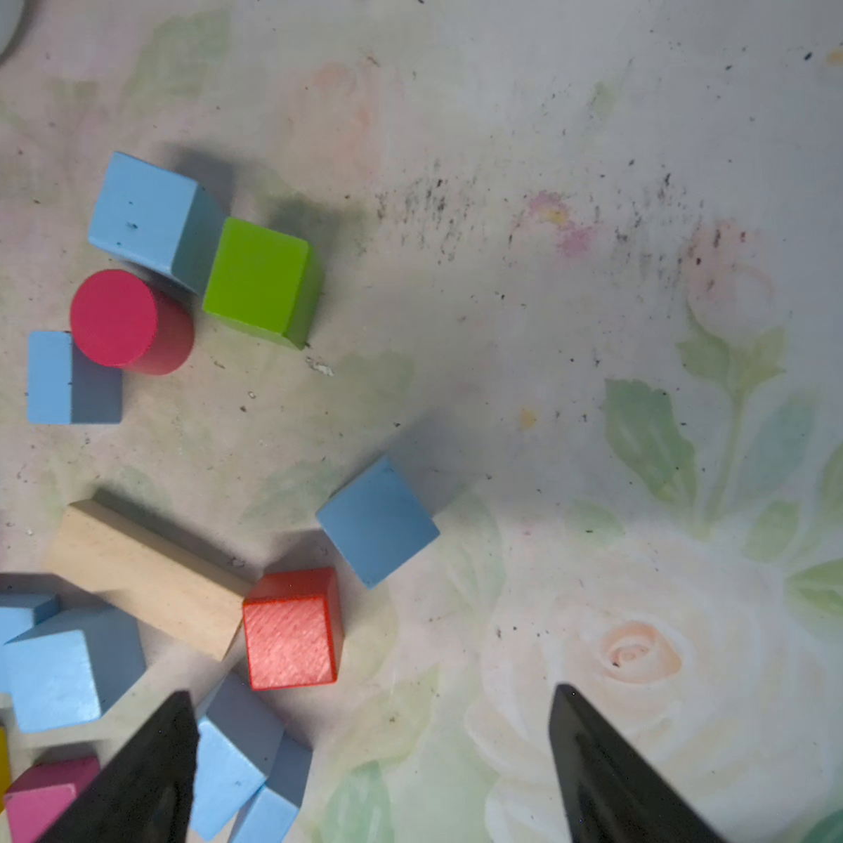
<question>left or right to line up w/ the red cube at (292, 607)?
(A) left
(B) right</question>
<answer>A</answer>
<question>Forward gap along the tool axis between gripper tips and the red cube at (292, 607)?
(A) 5.5 cm
(B) 11.2 cm</question>
<answer>A</answer>
